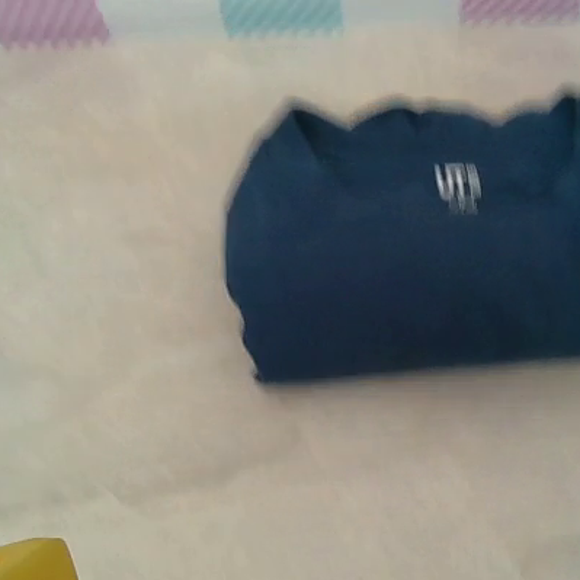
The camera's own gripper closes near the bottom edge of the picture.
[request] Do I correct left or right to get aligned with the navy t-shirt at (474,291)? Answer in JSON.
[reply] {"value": "right"}
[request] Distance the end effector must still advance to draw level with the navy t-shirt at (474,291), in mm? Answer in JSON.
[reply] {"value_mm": 177}
